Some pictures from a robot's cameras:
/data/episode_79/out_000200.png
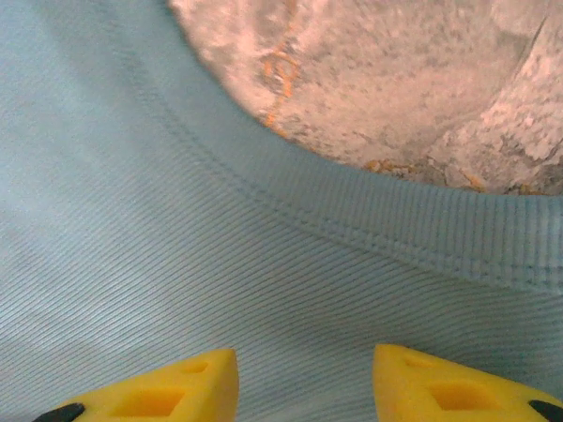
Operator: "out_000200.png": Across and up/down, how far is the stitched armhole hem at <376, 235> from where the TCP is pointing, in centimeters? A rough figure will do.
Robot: Right: 2 cm; up: 3 cm
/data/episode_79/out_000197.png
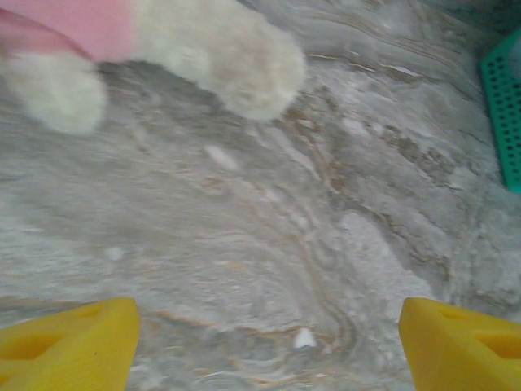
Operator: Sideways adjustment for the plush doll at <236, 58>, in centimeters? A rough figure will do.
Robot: Left: 2 cm
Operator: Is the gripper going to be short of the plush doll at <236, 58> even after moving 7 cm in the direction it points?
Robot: Yes
